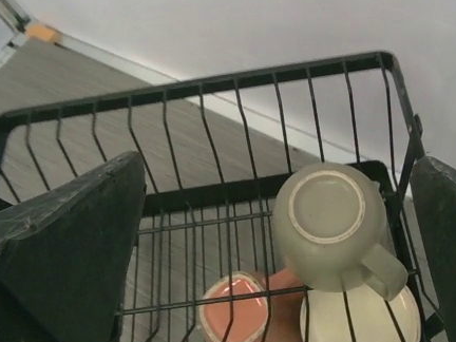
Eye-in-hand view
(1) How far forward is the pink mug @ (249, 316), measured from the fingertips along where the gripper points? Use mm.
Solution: 14 mm
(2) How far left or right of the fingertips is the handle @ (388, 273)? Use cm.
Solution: right 5 cm
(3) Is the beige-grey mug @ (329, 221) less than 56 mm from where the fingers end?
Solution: no
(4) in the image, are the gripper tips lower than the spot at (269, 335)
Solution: no
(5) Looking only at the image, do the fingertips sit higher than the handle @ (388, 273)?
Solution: yes
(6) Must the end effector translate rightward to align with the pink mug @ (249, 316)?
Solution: no
